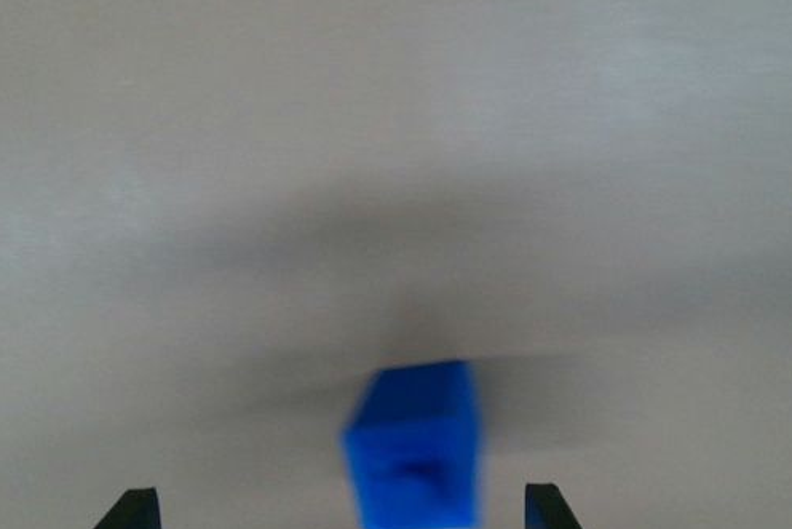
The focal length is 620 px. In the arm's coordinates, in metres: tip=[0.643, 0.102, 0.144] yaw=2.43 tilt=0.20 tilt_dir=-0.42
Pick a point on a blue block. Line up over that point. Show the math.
Blue block: at (415, 448)
Spot straight below the gripper: (426, 323)
Offset right in the picture ~ 0.005 m
Offset up in the picture ~ -0.032 m
Picture right, in the arm's axes = (cos(yaw), sin(yaw)) = (cos(2.43), sin(2.43)) = (-0.757, 0.653)
Picture up, in the arm's axes = (-sin(yaw), cos(yaw)) = (-0.653, -0.757)
Move = offset right * picture right + offset up * picture up = 0.005 * (-0.757, 0.653) + (-0.032) * (-0.653, -0.757) = (0.017, 0.027) m
Goal = tip + move = (0.643, 0.102) + (0.017, 0.027) = (0.660, 0.129) m
Distance to move = sqrt(0.017**2 + 0.027**2) = 0.032 m
Lined up before moving (within 0.02 m)? 0.032 >= 0.02, so no
